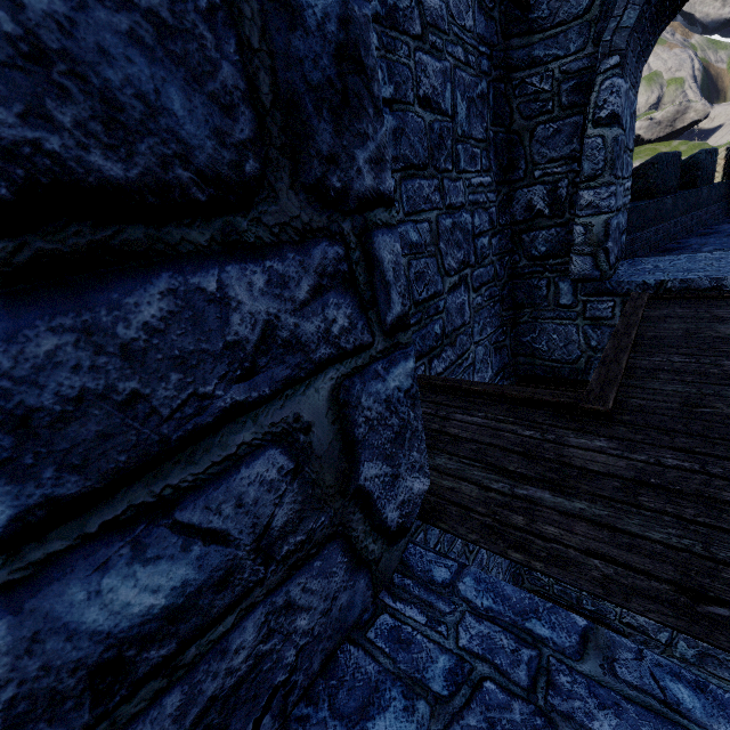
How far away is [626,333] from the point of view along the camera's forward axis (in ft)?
11.4

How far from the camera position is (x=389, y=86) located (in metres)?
3.71

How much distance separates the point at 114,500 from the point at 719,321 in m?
4.93

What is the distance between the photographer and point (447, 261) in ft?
16.4

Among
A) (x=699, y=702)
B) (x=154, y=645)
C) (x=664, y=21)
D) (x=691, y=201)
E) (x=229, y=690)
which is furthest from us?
(x=691, y=201)

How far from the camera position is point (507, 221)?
634 cm

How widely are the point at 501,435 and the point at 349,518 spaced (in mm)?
1444

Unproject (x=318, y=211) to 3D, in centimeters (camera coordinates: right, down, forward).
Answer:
(-13, -44, 104)

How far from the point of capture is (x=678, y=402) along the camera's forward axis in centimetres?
242

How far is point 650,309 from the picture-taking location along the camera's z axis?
166 inches

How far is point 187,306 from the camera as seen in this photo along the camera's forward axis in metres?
0.79

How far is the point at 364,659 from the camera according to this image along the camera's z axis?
129 cm

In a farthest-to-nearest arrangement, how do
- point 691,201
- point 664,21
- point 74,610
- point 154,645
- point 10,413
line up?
point 691,201
point 664,21
point 154,645
point 74,610
point 10,413

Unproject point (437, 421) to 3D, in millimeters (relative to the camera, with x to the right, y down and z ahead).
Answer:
(527, 411, 2654)

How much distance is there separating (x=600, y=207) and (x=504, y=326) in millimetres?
2362

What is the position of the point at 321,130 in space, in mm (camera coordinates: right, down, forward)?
(-123, -657, 1022)

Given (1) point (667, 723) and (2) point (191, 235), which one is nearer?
(2) point (191, 235)

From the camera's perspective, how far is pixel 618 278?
595cm

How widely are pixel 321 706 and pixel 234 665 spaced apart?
42cm

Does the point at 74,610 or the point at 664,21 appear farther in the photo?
the point at 664,21

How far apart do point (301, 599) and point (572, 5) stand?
7.51 m

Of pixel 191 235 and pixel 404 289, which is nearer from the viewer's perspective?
pixel 191 235

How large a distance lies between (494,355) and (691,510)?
5.23 metres
